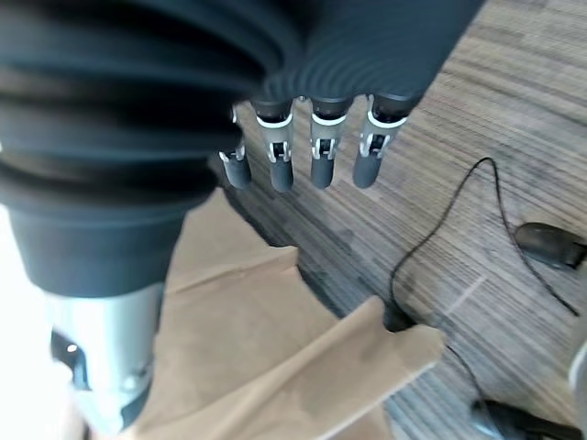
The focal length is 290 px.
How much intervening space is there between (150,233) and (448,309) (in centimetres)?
70.0

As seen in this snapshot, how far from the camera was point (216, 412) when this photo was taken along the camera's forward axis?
1.107ft

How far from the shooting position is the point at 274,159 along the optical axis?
170 millimetres

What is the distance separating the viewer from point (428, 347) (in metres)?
0.562

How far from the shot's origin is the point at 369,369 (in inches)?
18.30

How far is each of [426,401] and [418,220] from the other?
0.409 metres

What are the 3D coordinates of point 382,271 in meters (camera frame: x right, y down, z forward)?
(0.253, 0.092, 0.718)

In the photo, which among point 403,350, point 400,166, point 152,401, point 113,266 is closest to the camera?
point 113,266

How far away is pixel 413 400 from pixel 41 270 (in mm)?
802

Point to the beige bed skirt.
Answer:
(276,358)

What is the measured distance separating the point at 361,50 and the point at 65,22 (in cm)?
5.9

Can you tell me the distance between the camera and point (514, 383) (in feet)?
1.802

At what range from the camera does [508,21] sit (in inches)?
21.29

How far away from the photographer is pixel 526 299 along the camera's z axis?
537 mm

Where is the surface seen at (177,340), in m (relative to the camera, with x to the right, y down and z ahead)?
(-0.136, 0.140, 0.384)

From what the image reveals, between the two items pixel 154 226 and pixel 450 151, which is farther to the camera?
pixel 450 151

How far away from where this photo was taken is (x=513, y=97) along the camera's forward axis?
0.541 metres

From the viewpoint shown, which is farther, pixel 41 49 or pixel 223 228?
pixel 223 228
